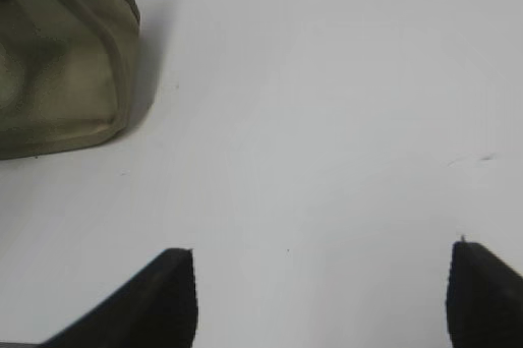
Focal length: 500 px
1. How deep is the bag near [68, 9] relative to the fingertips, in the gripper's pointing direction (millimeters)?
266
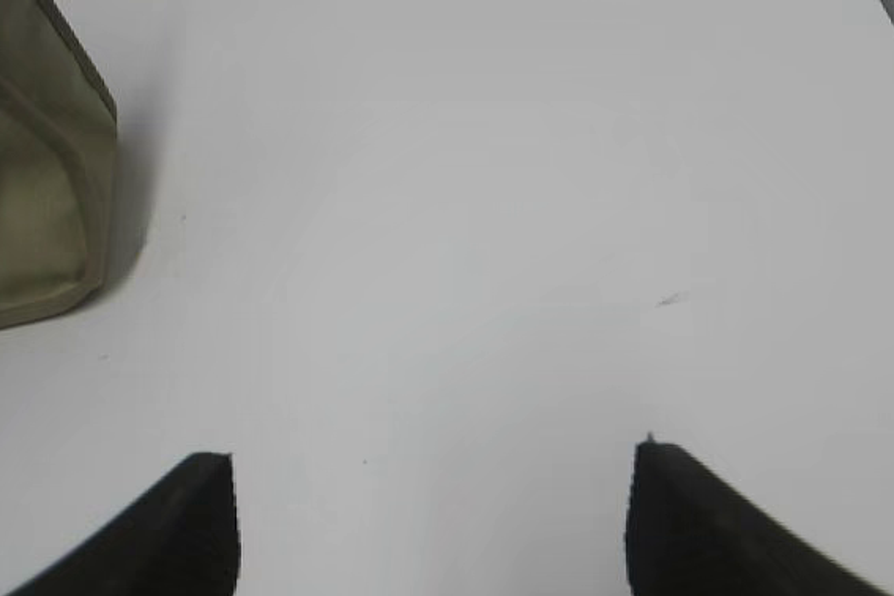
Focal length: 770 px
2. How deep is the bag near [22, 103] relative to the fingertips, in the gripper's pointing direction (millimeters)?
265
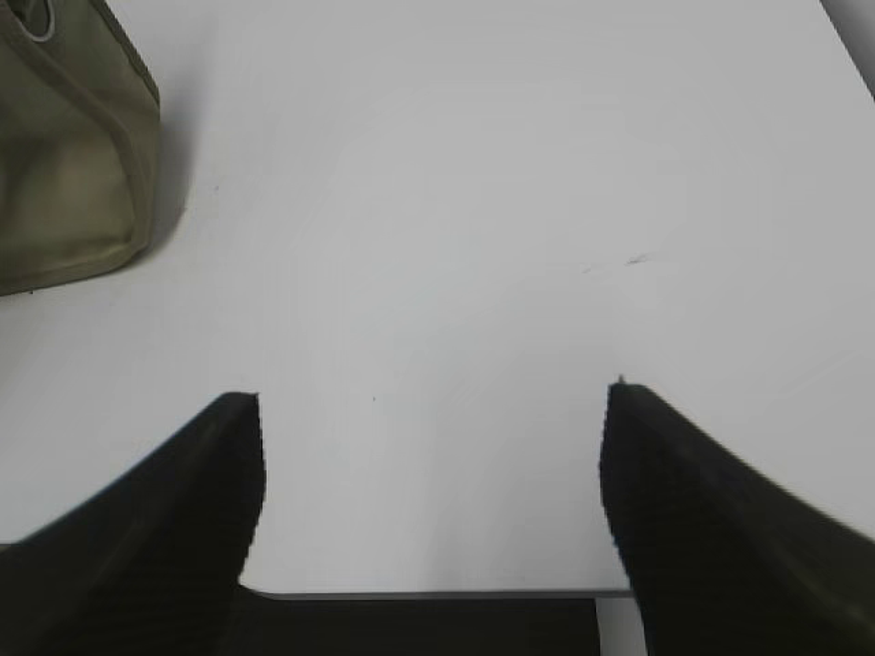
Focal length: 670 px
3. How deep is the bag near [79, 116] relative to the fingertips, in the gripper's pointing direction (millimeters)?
273
